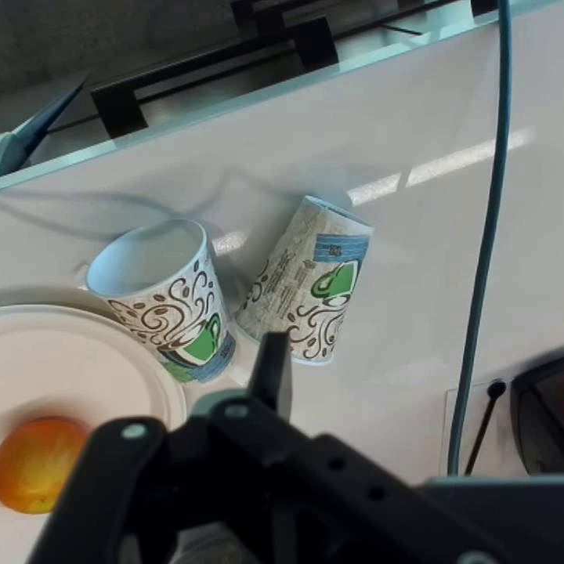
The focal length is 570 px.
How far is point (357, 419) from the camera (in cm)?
59.8
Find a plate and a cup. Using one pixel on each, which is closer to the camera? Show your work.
Plate: at (21, 363), depth ≈ 46.8 cm
Cup: at (150, 275), depth ≈ 39.1 cm
Depths: 39.1 < 46.8
Closer to the camera: cup
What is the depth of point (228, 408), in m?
0.116
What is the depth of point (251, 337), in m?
0.431
